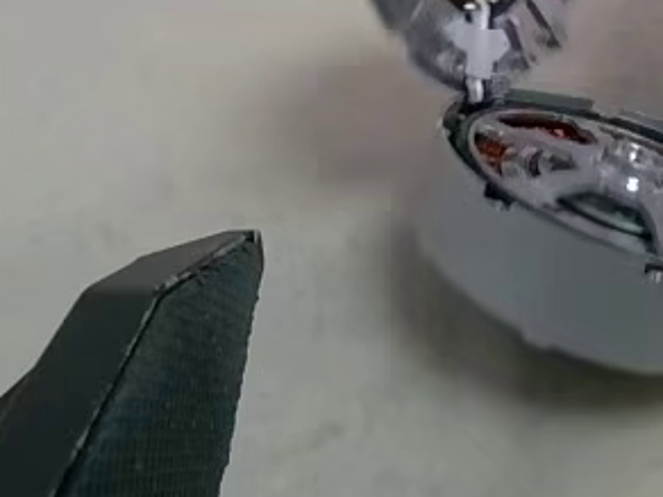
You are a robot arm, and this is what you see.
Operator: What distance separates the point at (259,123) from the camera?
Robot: 26.8cm
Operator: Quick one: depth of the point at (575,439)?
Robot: 18.0cm
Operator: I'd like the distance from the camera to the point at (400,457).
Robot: 18.1cm
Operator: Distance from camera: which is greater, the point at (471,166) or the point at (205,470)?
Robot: The point at (471,166)
